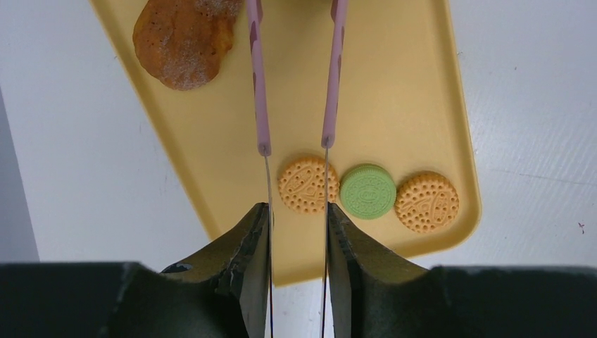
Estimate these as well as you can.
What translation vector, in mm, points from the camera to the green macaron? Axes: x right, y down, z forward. (52, 13, 243)
